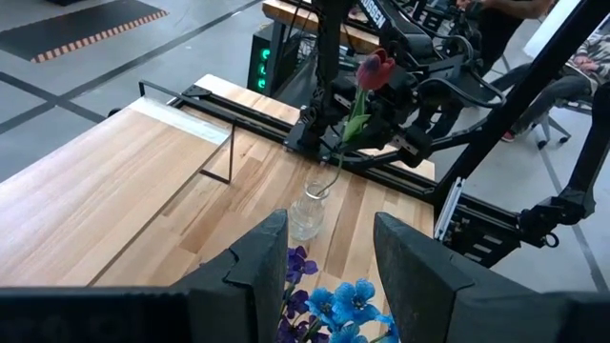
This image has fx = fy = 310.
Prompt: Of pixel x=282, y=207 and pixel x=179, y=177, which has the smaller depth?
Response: pixel x=179, y=177

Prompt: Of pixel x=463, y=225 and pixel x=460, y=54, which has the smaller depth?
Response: pixel x=460, y=54

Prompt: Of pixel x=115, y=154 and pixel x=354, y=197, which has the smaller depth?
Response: pixel x=115, y=154

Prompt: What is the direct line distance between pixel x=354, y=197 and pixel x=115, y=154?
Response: 20 inches

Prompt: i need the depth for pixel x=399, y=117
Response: 18 inches

